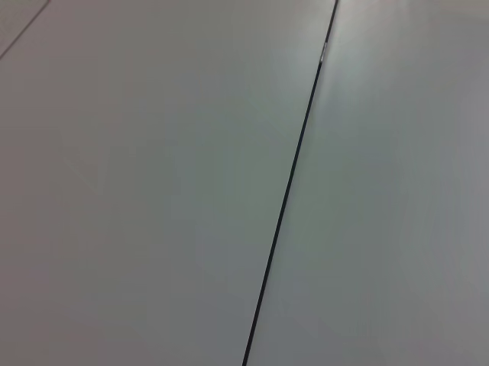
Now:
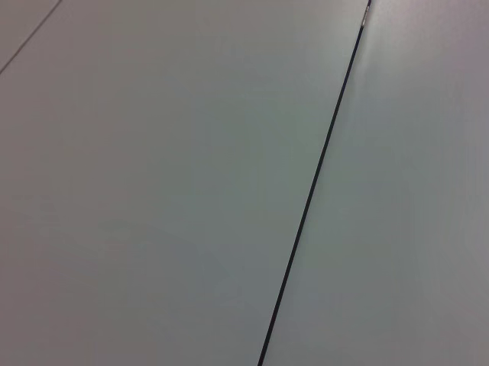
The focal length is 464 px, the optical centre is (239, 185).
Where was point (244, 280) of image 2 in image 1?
[213, 325]
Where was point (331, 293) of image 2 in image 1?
[302, 333]
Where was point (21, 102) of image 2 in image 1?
out of view
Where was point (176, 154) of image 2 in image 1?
[139, 195]
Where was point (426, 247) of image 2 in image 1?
[394, 280]
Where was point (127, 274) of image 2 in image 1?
[90, 327]
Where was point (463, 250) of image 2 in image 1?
[429, 282]
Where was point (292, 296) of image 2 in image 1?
[263, 339]
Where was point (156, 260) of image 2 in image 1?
[120, 309]
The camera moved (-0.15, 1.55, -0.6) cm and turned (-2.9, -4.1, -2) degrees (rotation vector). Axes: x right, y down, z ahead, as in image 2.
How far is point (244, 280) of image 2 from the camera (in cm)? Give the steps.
In image 1: (213, 325)
Lens distortion: small
Without the rotation = (213, 325) rotated by (2.9, 4.1, 2) degrees = (242, 299)
Shift in y = 299 - 280 = 19 px
Pixels from centre = 299 - 185 = 114 px
Depth = (focal length * move down - pixels from centre * move ahead) / shift = (464 * 1.55 - 114 * (-0.6)) / 19 = (719.2 - (-68.4)) / 19 = 787.6 / 19 = 41.5 cm
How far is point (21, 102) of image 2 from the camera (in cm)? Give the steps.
In image 1: out of view, so can't triangulate
Depth: about 49.9 cm
